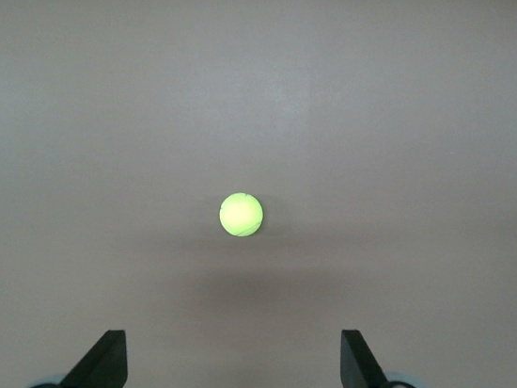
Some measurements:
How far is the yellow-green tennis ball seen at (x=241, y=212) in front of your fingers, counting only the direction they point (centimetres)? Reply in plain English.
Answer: The axial distance from the jaws to the yellow-green tennis ball seen at (x=241, y=212) is 37.1 cm.
